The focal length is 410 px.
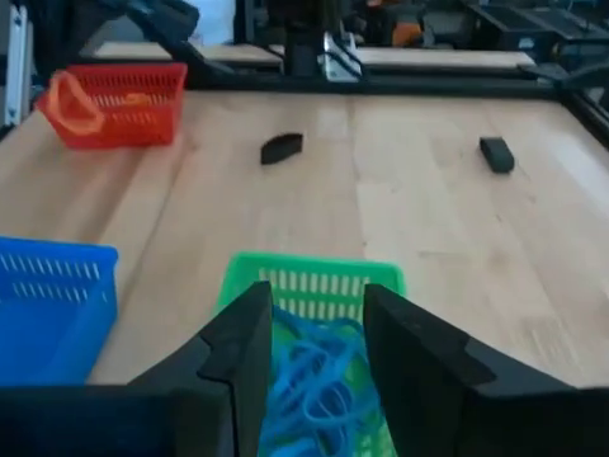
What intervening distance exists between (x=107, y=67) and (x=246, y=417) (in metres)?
0.556

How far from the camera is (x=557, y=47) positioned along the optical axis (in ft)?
6.149

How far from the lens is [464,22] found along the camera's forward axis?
2.320 meters

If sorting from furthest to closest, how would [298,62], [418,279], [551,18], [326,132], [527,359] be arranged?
[551,18], [298,62], [326,132], [418,279], [527,359]

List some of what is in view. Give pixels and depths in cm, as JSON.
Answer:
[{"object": "green basket", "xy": [310, 286], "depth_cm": 28.0}]

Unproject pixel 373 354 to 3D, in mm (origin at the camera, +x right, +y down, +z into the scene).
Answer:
(16, 29, 96)

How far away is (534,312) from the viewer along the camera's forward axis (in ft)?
1.049

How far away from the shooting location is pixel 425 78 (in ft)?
1.999

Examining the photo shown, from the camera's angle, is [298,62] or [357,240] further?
[298,62]

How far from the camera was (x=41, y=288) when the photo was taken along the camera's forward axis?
29.2cm

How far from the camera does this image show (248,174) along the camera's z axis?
43.7cm

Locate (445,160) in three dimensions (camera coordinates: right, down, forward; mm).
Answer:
(159, -77, 472)

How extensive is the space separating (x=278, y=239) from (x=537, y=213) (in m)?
0.252

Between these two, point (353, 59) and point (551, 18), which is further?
point (551, 18)

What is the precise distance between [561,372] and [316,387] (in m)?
0.175

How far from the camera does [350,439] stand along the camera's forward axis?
0.215 m

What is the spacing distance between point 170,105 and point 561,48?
2.009 m

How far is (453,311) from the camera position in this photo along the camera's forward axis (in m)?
0.317
